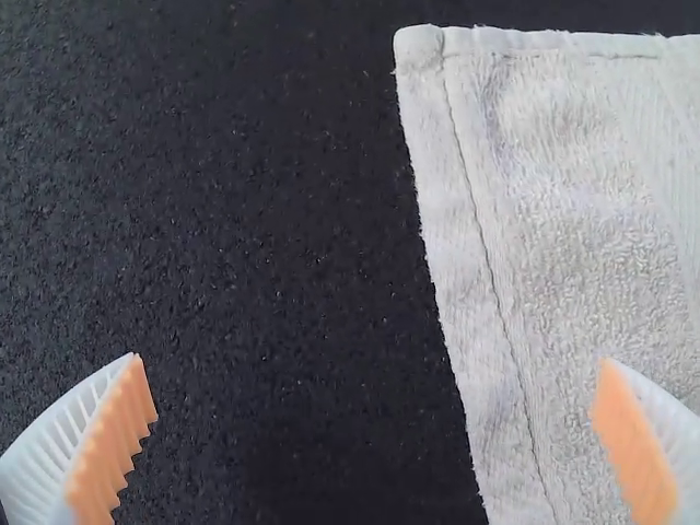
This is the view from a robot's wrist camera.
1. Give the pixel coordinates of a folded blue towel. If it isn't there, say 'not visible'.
not visible
